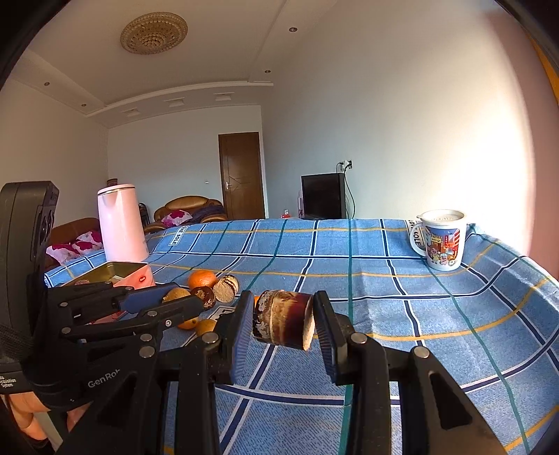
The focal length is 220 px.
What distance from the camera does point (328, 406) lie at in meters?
0.123

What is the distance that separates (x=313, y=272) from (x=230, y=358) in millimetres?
312

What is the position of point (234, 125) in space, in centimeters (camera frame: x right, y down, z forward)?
(-103.9, -250.6, 410.2)

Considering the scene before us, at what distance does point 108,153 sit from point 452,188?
548.3 cm

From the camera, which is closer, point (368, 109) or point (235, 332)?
point (235, 332)

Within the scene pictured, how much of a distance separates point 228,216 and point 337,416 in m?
4.624

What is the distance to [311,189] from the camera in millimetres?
2125

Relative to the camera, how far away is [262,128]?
4.295 m

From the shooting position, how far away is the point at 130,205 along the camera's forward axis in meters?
0.465

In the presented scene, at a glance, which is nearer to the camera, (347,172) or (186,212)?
(347,172)

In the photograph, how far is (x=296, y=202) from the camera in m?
3.075

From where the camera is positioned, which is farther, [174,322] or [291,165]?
[291,165]

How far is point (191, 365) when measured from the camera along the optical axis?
5.8 cm

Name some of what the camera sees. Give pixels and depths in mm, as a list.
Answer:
- printed mug (442, 242): 297 mm
- pink kettle (120, 224): 444 mm

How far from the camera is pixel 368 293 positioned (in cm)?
27.6

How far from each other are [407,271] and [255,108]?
16.161ft

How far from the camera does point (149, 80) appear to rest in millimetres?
2237

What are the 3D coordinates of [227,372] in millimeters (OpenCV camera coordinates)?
(-19, 44, 62)
